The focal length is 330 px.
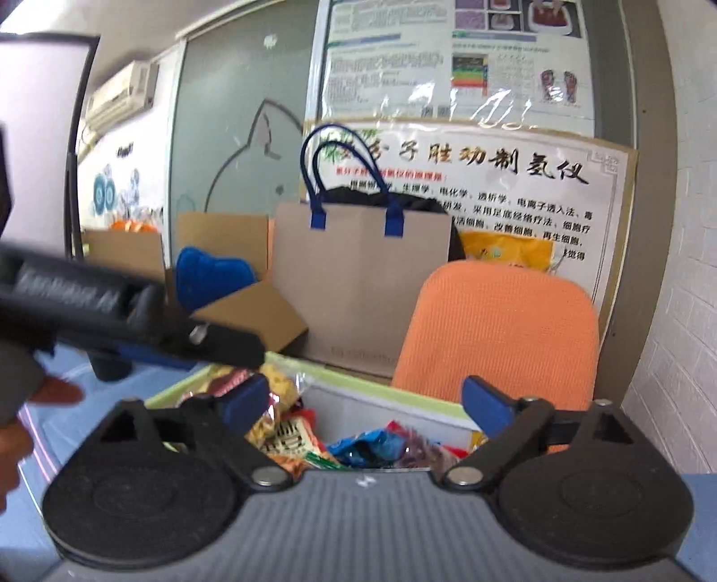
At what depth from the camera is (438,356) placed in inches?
22.46

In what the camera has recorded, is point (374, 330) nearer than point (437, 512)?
No

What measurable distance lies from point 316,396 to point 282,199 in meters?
0.95

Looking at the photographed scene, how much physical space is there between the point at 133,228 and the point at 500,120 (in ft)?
6.23

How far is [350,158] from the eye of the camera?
3.039ft

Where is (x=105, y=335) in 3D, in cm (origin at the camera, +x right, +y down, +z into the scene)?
(-7.2, 1.0, 7.1)

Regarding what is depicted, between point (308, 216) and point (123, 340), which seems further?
point (308, 216)

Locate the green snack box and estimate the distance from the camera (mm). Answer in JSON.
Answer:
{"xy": [359, 380], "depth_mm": 289}

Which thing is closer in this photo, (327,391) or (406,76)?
(327,391)

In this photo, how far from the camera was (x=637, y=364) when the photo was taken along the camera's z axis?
70.8 cm

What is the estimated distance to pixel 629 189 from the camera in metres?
0.62

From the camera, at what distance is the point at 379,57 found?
31.56 inches

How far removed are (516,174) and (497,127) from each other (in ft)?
0.43

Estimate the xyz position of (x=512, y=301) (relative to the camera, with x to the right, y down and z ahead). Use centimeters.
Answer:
(24.4, 0.3, 53.6)

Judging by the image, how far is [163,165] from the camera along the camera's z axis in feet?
4.45

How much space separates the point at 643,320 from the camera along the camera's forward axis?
684 millimetres

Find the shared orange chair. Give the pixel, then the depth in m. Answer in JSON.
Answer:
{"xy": [498, 327], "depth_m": 0.539}

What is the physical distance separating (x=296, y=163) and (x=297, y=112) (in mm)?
183

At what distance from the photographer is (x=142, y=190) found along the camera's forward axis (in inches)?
58.72
